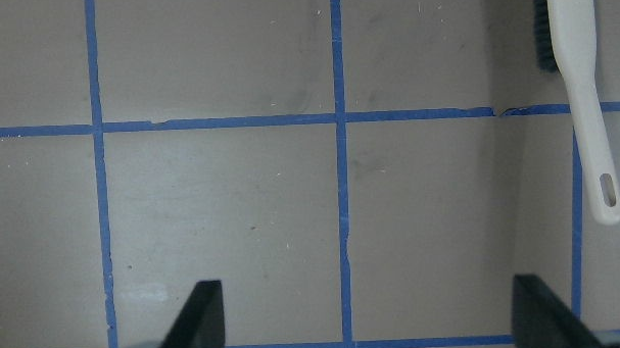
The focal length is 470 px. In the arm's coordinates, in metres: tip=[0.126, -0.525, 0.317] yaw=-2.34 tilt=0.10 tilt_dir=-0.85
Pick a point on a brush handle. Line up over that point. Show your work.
Brush handle: at (600, 178)
Going straight down, the gripper lands at: (341, 172)
Error right in the image: about 0.218 m
Error up in the image: about 0.001 m
Image right, in the arm's axes = (cos(yaw), sin(yaw)) = (cos(-2.34), sin(-2.34)) = (-0.696, -0.718)
Image up, in the arm's axes = (-sin(yaw), cos(yaw)) = (0.718, -0.696)
Move = error right * image right + error up * image up = 0.218 * (-0.696, -0.718) + 0.001 * (0.718, -0.696) = (-0.151, -0.157) m
New position = tip + move = (0.126, -0.525) + (-0.151, -0.157) = (-0.025, -0.682) m
Distance to move = sqrt((-0.151)^2 + (-0.157)^2) = 0.218 m
Lined up already (within 0.02 m)? 0.218 >= 0.02, so no
